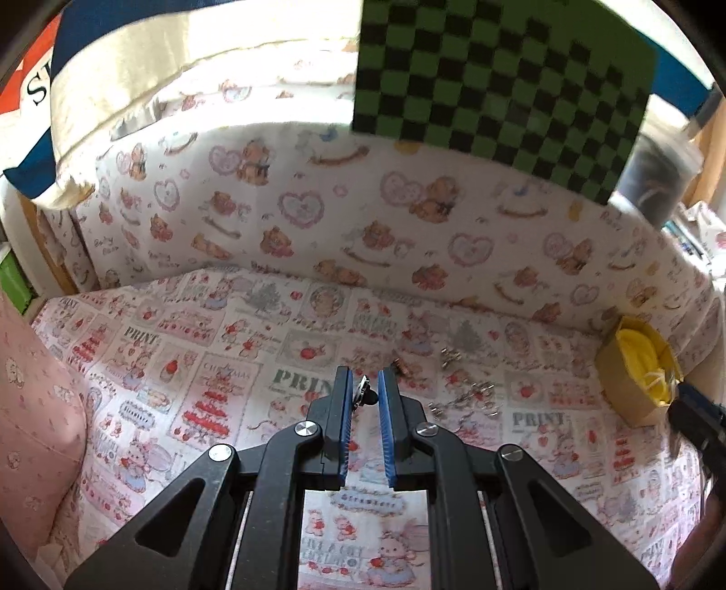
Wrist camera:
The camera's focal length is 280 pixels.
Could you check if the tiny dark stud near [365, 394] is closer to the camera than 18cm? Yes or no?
Yes.
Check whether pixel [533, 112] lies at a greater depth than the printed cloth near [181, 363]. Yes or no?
No.
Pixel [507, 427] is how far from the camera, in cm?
Estimated at 16.6cm.
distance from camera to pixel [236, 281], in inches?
The camera is 9.3in from pixel [236, 281].
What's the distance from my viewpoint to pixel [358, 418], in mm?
Around 164mm.
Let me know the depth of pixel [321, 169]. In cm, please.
Maybe 16.9cm.
